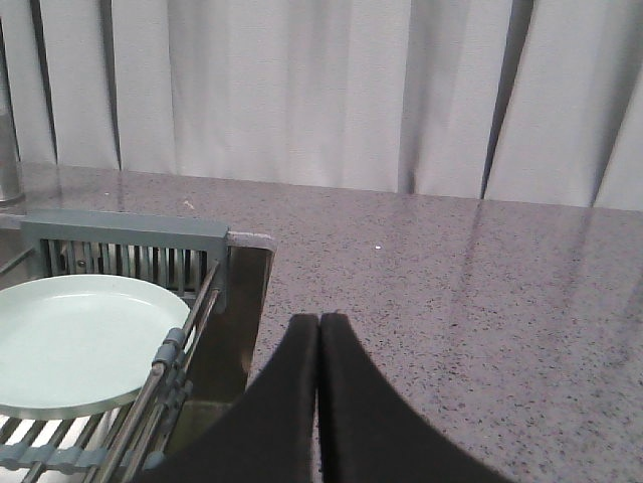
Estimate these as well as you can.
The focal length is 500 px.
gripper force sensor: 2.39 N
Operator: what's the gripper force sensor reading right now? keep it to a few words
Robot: 2.39 N
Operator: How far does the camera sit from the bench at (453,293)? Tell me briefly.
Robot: Close to 39.0cm.
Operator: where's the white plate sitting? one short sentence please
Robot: the white plate is in the grey rack.
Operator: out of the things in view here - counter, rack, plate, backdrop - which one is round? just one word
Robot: plate
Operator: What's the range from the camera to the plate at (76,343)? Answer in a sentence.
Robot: It's 41.4cm away.
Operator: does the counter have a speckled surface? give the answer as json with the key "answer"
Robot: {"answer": "yes"}
